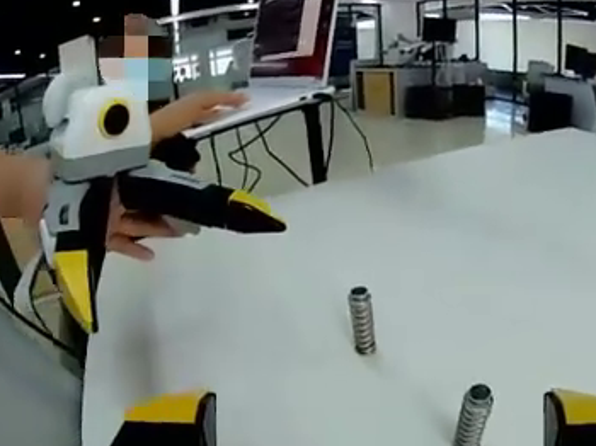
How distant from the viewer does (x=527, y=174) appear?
62.2cm

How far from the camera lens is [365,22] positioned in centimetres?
524.5

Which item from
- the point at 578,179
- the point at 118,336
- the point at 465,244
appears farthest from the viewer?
the point at 578,179

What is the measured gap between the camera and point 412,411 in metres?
0.21

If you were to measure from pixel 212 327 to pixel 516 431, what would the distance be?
27.1cm

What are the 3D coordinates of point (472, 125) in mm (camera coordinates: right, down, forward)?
(2061, -1241, 3913)

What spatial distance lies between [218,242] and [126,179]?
0.831 feet

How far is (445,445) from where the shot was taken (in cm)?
17.5

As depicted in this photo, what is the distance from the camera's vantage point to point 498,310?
0.28m

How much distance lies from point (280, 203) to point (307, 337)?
339mm

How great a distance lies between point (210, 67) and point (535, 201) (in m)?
5.37

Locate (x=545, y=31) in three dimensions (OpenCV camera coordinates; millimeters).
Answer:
(3440, -2994, 3860)

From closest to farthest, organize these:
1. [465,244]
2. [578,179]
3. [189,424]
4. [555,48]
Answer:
[189,424]
[465,244]
[578,179]
[555,48]

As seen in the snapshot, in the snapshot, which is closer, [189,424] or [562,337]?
[189,424]

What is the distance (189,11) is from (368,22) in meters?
2.89

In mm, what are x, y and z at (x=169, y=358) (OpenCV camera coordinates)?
(-120, 116, 294)

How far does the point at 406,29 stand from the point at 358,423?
6.33 metres

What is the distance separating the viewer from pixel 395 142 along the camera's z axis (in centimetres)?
338.9

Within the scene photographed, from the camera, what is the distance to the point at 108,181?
24.2 cm

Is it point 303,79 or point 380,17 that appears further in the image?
point 380,17

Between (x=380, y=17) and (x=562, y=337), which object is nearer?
(x=562, y=337)

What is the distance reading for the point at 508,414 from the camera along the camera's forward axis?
181mm

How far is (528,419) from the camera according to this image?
17.2 centimetres
